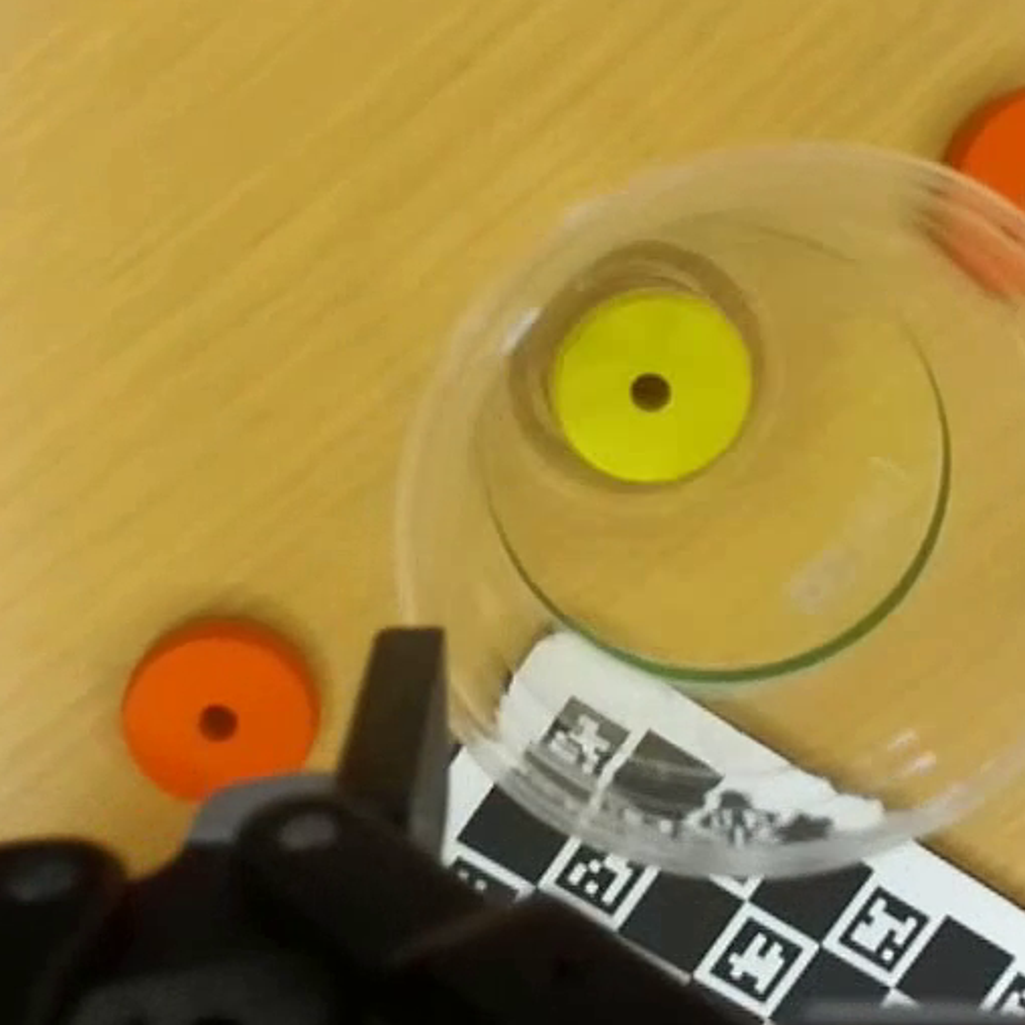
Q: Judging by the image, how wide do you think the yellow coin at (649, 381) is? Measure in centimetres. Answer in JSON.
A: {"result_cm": 3.8}
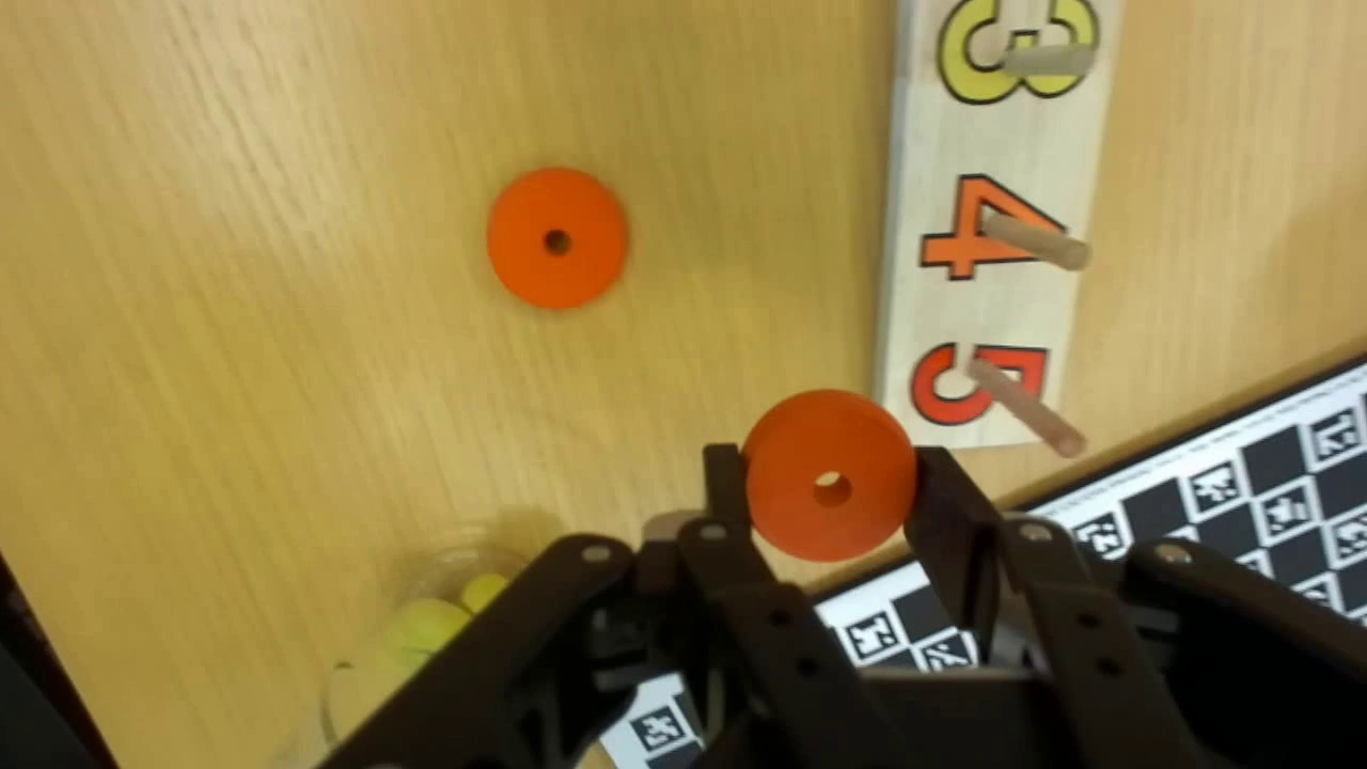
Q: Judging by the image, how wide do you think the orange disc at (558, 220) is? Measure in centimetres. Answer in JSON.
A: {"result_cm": 3.6}
